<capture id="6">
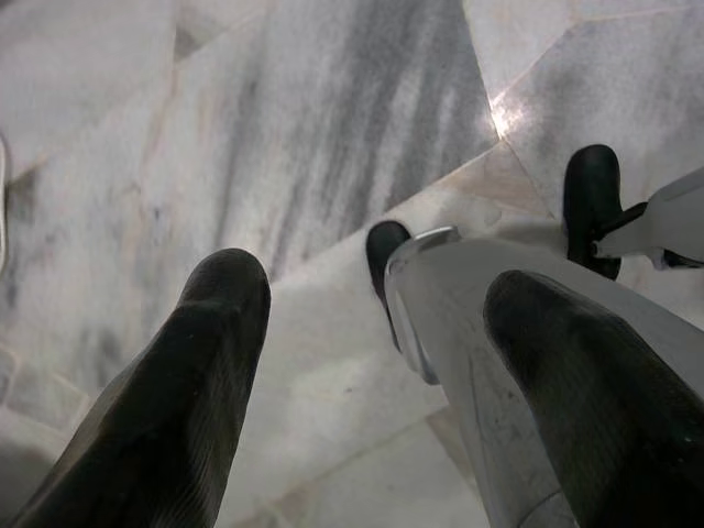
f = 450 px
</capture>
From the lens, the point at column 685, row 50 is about 59.3 cm away.
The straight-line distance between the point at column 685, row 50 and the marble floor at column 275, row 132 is 56.3 cm.
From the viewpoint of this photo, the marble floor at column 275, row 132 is 61.6 cm away.
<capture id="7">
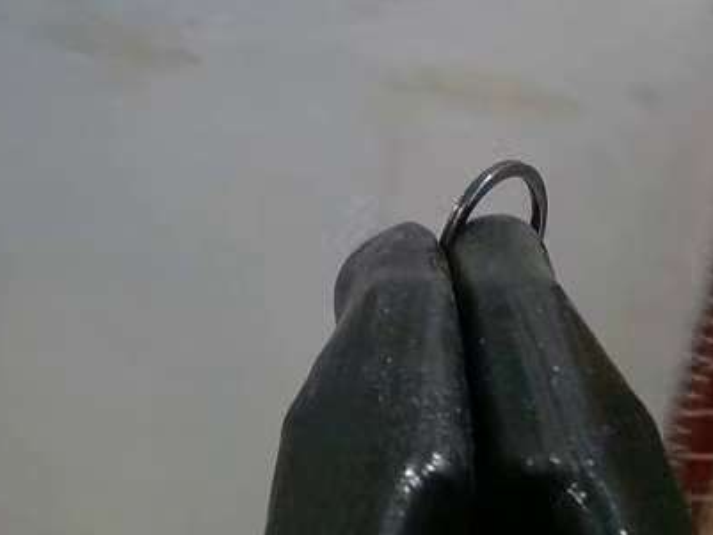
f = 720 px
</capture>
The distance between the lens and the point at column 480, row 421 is 6.5 cm.
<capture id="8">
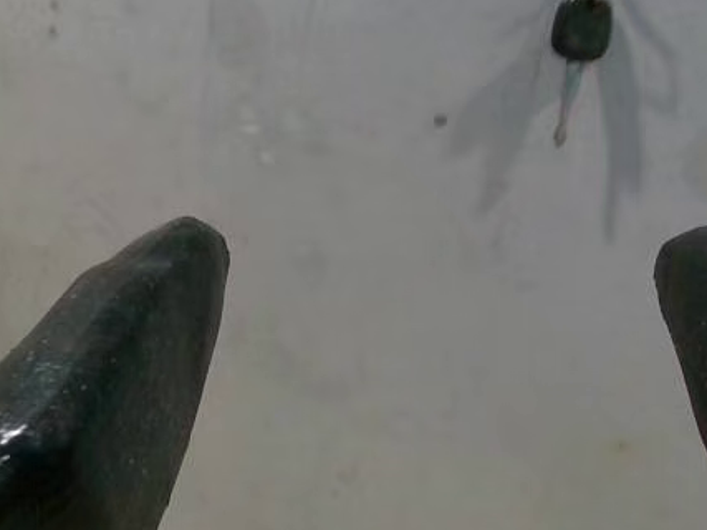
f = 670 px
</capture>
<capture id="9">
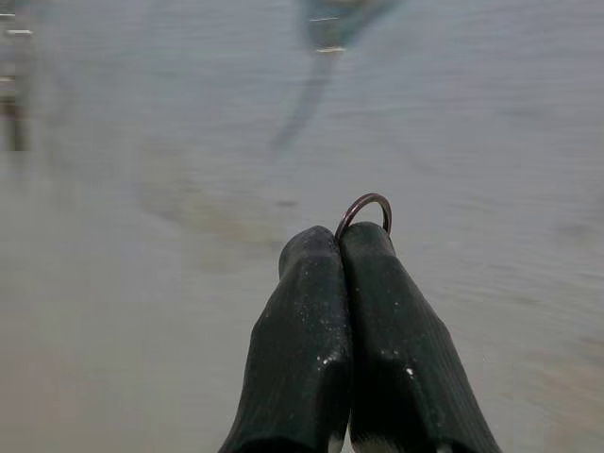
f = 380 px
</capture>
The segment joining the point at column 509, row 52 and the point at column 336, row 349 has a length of 15.5 cm.
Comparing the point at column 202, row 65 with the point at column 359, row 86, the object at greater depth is the point at column 202, row 65.
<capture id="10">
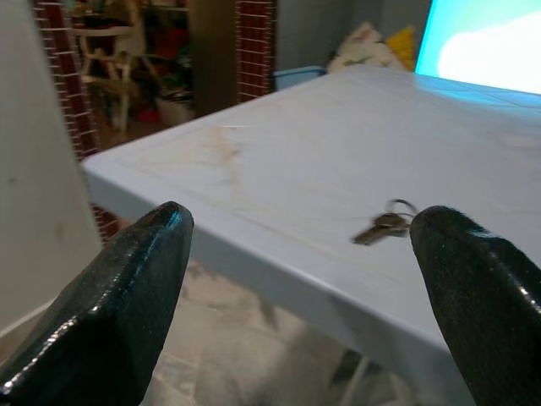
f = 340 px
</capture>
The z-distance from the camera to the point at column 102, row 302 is 5.8 cm.
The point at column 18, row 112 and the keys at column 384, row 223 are 95.2 cm apart.
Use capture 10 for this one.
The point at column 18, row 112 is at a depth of 85.4 cm.
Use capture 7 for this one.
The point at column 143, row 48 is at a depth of 61.4 cm.
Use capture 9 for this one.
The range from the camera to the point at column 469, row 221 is 18.0 cm.
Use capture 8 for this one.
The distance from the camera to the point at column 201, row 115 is 51.6 cm.
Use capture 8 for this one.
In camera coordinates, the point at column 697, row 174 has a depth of 34.2 cm.
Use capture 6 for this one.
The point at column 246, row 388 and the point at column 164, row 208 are 61.2 cm apart.
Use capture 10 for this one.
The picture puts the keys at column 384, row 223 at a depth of 28.3 cm.
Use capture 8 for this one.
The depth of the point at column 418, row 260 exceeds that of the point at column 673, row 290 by 35.7 cm.
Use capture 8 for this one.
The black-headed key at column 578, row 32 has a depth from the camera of 33.9 cm.
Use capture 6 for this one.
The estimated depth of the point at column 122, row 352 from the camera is 66.6 cm.
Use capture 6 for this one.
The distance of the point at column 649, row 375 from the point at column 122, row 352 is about 72.8 cm.
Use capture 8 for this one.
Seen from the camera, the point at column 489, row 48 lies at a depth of 37.8 cm.
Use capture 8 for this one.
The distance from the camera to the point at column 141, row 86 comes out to 54.1 cm.
